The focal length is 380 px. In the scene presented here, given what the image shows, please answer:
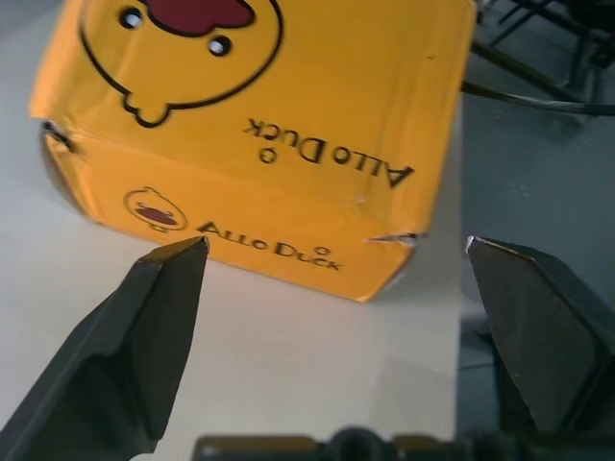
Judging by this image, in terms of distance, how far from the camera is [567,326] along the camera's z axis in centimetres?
6.5

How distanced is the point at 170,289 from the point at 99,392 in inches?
0.87

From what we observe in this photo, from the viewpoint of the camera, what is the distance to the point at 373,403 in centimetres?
18.6

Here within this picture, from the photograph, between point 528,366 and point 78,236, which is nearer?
point 528,366

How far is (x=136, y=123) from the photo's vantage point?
144mm

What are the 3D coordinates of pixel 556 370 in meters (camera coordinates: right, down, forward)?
(0.045, 0.025, 0.068)

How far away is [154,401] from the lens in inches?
2.68

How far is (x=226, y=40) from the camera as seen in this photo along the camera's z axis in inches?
6.11

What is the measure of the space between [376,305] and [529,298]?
0.140 metres

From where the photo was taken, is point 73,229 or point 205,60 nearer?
point 205,60

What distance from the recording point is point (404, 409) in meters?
0.188

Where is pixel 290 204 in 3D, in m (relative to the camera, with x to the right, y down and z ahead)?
(-0.007, -0.011, 0.148)

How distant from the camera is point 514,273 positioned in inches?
3.22

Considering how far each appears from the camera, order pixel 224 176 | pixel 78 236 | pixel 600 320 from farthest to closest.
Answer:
pixel 78 236 → pixel 224 176 → pixel 600 320

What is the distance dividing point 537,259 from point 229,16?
15.1 centimetres

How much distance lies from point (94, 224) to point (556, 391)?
20.0 centimetres

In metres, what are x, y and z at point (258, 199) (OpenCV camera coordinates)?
(-0.020, -0.013, 0.149)

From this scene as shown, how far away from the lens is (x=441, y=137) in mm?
160

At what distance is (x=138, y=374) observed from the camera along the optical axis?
2.50 inches

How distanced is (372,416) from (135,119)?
17.0cm

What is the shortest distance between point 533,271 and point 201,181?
11.7 cm

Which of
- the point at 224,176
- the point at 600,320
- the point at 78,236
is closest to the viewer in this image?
the point at 600,320
